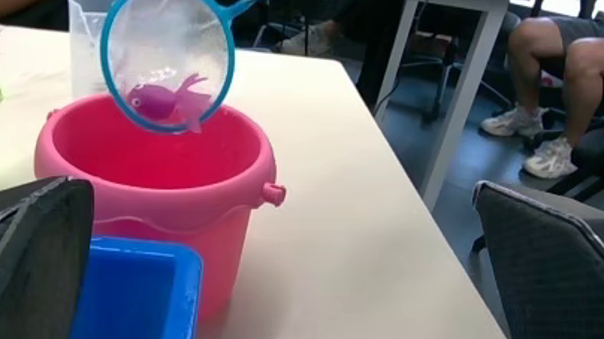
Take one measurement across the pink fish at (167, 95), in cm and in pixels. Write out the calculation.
Physical size ≈ 3.9 cm
Edge pixels: (134, 87), (208, 106)
Size in the image = sqrt((208 - 134)^2 + (106 - 87)^2) = 76 px
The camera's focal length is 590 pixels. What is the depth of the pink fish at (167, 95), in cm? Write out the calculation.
Depth = focal length * physical size / size in the image = 590 * 3.9 / 76 = 30.3 cm
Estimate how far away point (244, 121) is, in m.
0.33
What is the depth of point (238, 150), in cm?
34.0
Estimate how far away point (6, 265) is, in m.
0.07
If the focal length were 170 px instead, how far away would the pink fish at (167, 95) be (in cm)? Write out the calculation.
Depth = focal length * physical size / size in the image = 170 * 3.9 / 76 = 8.7 cm
